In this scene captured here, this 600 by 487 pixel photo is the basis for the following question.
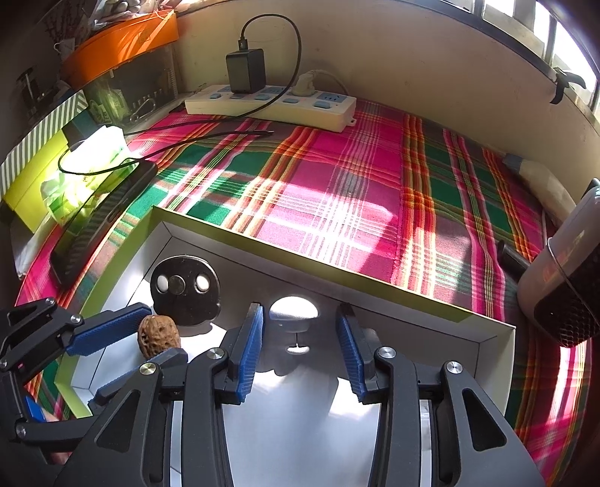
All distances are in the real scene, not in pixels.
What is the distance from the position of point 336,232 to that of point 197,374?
0.13m

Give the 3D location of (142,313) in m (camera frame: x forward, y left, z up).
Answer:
(0.107, 0.090, -0.036)

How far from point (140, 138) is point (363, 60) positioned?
0.36m

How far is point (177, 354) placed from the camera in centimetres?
9.1

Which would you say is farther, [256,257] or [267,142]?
[267,142]

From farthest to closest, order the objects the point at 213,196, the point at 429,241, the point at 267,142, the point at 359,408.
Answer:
1. the point at 267,142
2. the point at 213,196
3. the point at 429,241
4. the point at 359,408

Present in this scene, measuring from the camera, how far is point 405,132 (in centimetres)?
25.5

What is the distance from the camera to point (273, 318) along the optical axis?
110 mm

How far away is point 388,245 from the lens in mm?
157

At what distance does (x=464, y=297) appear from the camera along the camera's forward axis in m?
0.13

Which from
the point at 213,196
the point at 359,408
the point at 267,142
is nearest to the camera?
the point at 359,408

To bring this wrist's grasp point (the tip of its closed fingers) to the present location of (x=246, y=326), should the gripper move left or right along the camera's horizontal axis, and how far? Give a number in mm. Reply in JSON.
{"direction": "left", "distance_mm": 24}

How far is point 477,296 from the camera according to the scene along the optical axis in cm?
13.3

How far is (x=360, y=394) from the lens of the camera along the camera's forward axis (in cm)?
6.7

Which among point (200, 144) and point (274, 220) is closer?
point (274, 220)

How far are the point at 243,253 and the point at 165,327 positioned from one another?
2.43 inches

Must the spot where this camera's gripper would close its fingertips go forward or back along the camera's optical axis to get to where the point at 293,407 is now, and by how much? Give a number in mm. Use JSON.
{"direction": "back", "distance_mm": 28}

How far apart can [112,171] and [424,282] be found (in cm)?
33.6

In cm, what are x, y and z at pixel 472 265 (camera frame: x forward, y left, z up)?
(14.6, -14.0, -1.1)

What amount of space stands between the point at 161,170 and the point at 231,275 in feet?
0.54

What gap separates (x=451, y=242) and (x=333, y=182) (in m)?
0.11

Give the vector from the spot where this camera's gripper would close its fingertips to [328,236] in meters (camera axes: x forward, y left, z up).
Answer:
(0.031, -0.020, 0.047)

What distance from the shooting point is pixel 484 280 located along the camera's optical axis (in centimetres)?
14.0

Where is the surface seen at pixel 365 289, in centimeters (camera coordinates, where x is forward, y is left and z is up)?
(11.1, -3.4, -1.9)

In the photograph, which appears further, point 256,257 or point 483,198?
point 483,198

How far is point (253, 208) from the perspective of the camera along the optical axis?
173mm

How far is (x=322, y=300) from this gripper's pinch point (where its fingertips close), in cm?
1.6
